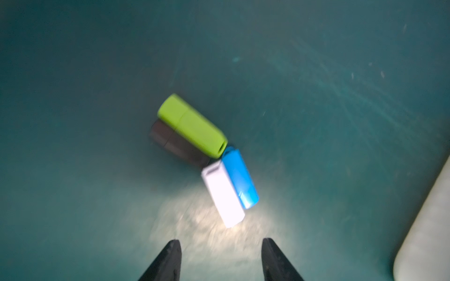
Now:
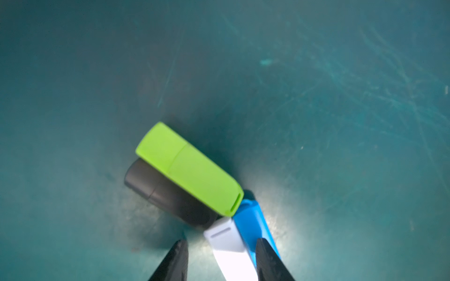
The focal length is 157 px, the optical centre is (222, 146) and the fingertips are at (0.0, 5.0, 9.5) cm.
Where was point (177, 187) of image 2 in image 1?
[182, 138]
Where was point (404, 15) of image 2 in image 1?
[317, 31]
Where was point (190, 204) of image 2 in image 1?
[191, 150]
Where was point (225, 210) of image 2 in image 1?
[214, 152]
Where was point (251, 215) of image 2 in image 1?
[234, 157]
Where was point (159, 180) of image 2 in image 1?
[171, 134]
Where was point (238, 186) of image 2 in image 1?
[224, 136]
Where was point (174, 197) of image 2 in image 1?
[180, 145]
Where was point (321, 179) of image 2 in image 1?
[278, 136]
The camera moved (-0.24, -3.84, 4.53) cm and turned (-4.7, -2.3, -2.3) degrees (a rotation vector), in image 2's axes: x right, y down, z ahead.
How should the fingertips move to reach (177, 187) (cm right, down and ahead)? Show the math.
Same point in image 1: (182, 138)
Lens distortion: small
With the camera's turn undone = (182, 138) rotated by (4.7, 2.3, 2.3) degrees = (189, 124)
Disparity in y = 124 − 187 = -63 px
Pixels from centre = 124 − 146 = -22 px
Depth = (focal length × move down − pixels from centre × move ahead) ÷ disparity = (157 × (-3.84) − (-22) × 4.53) ÷ (-63) = (-602.88 − (-99.66)) ÷ (-63) = -503.22 ÷ (-63) = 8.0 cm
Right of the camera ≈ -2.3 cm
Down from the camera ≈ 1.9 cm
From the fingertips = (right, down, depth) − fingertips = (-2.3, 1.9, 8.0) − (0.0, 5.0, 9.5) = (-2.3, -3.1, -1.5) cm
Between the fingers? no
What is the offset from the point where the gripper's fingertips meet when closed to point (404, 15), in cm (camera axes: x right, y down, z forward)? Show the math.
Same point in image 1: (317, 31)
Lens distortion: small
With the camera's turn undone = (317, 31) rotated by (4.7, 2.3, 2.3) degrees = (338, 11)
Disparity in x = 338 − 404 = -66 px
Pixels from centre = 338 − 222 = 116 px
Depth = (focal length × move right − pixels from centre × move ahead) ÷ disparity = (157 × (-0.24) − 116 × 4.53) ÷ (-66) = (-37.68 − 525.48) ÷ (-66) = -563.16 ÷ (-66) = 8.5 cm
Right of the camera ≈ 9.8 cm
Down from the camera ≈ -6.7 cm
From the fingertips = (right, down, depth) − fingertips = (9.8, -6.7, 8.5) − (0.0, 5.0, 9.5) = (9.8, -11.7, -1.0) cm
Between the fingers? no
